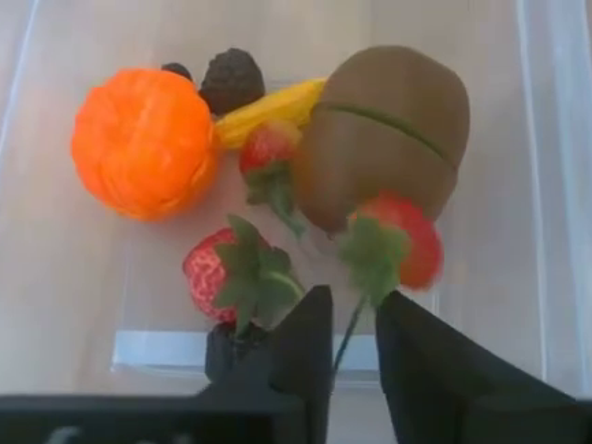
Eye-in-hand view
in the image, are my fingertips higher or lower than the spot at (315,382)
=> The fingertips are higher in the image.
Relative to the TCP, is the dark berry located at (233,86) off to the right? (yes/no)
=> No
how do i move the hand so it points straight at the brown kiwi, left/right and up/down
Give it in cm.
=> About 0.9 cm right and 4.0 cm up.
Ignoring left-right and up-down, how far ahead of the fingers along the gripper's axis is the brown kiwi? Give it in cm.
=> That'd be 3.1 cm.
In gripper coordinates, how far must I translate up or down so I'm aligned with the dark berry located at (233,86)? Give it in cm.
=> The gripper should go 5.4 cm up.
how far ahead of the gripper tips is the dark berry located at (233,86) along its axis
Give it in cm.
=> 7.3 cm forward.
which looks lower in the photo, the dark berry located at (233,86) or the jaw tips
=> The jaw tips are lower in the photo.
